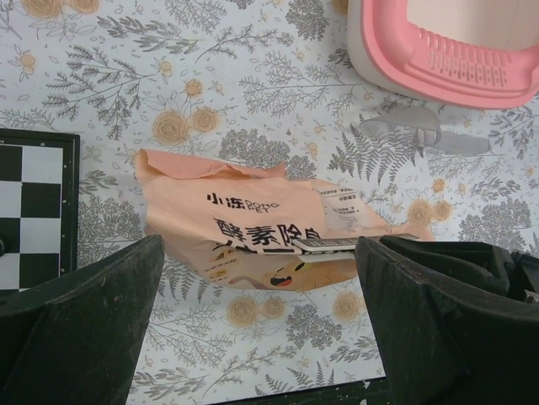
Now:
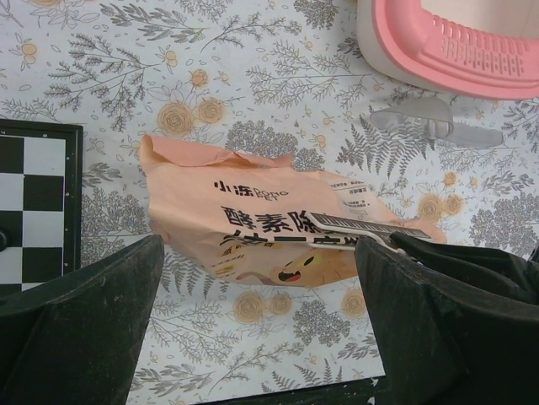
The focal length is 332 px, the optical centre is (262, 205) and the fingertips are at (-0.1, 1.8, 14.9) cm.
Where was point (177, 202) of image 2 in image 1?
[172, 211]
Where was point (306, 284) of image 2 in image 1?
[298, 288]
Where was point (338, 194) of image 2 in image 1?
[329, 201]
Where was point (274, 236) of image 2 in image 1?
[263, 248]
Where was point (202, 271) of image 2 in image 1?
[196, 276]
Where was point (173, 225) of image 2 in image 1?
[169, 232]
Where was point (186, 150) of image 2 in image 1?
[181, 163]
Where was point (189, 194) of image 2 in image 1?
[182, 203]
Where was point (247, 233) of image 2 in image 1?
[238, 244]
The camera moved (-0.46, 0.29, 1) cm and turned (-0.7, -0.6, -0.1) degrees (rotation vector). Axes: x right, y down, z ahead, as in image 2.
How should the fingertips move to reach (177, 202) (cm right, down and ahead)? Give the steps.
In image 1: (172, 211)
Lens distortion: small
Without the rotation = (172, 211) rotated by (0.7, 0.6, 0.1) degrees = (176, 207)
Disparity in y = 207 − 202 = 5 px, too small to triangulate
Depth ≈ 20.8 cm
Right of the camera = (x − centre x) × depth ÷ focal length = (177 − 262) × 20.8 ÷ 332 = -5.3 cm
Down from the camera = (y − centre y) × depth ÷ focal length = (202 − 205) × 20.8 ÷ 332 = -0.2 cm
From the fingertips = (right, down, depth) − fingertips = (-5.3, -0.2, 20.8) − (-0.1, 1.8, 14.9) = (-5.2, -2.0, 5.9) cm
Would closing now pinch that exact spot? no
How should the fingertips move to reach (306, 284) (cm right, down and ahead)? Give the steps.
In image 1: (298, 288)
Lens distortion: small
Without the rotation = (298, 288) rotated by (0.7, 0.6, 0.1) degrees = (301, 284)
Disparity in x = 301 − 306 = -5 px, too small to triangulate
Depth ≈ 34.3 cm
Right of the camera = (x − centre x) × depth ÷ focal length = (306 − 262) × 34.3 ÷ 332 = 4.5 cm
Down from the camera = (y − centre y) × depth ÷ focal length = (284 − 205) × 34.3 ÷ 332 = 8.2 cm
From the fingertips = (right, down, depth) − fingertips = (4.5, 8.2, 34.3) − (-0.1, 1.8, 14.9) = (4.6, 6.4, 19.4) cm
Would closing now pinch that exact spot? no
